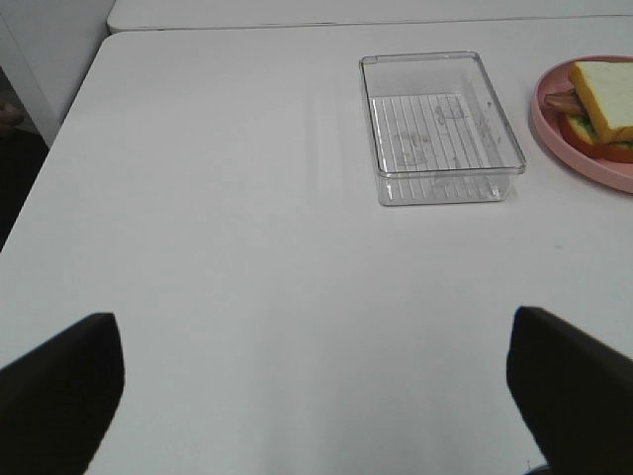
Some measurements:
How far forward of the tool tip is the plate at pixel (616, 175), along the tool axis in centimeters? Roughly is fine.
Approx. 34cm.
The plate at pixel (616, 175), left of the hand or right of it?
Right, no doubt.
